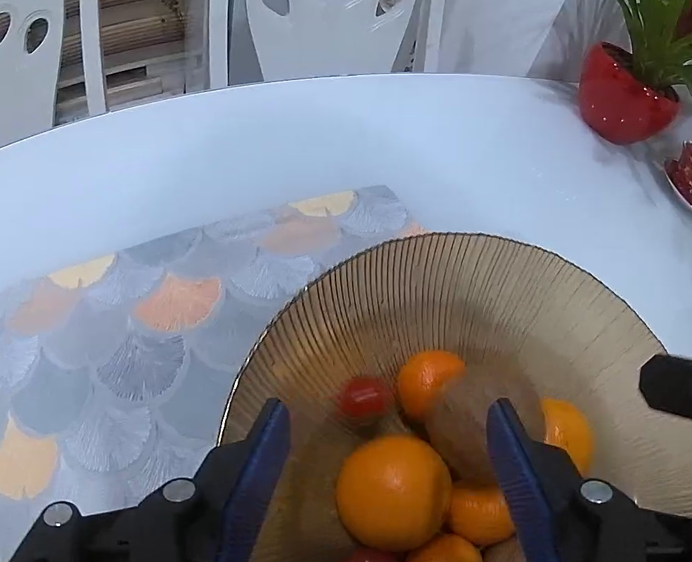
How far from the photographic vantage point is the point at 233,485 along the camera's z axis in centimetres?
8.1

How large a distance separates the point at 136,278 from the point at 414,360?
186 millimetres

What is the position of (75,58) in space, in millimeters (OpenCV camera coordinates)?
(-1022, -829, 1230)

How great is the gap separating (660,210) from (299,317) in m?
0.51

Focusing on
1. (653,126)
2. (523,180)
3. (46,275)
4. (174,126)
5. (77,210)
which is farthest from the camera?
(653,126)

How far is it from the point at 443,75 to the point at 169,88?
1.39 meters

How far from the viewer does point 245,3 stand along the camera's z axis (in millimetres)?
501

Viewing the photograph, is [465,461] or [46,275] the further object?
[46,275]

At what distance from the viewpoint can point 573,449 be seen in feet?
0.65

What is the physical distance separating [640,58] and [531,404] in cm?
51.2

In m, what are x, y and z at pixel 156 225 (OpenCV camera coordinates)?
(-0.142, -0.042, 0.302)

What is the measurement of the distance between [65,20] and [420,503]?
664mm

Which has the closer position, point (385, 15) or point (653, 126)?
point (653, 126)

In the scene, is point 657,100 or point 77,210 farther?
point 657,100

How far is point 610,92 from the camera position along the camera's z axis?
0.45 m

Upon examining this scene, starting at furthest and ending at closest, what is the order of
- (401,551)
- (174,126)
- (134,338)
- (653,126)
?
(653,126)
(174,126)
(134,338)
(401,551)

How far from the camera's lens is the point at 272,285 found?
0.894ft

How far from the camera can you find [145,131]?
35.9 centimetres

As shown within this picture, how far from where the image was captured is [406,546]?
0.17 meters

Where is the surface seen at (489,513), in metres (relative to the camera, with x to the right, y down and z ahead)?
(0.069, 0.114, 0.183)

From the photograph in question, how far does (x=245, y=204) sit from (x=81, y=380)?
17.7cm

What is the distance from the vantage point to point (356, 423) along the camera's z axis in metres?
0.23

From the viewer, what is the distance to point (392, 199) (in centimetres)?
35.1
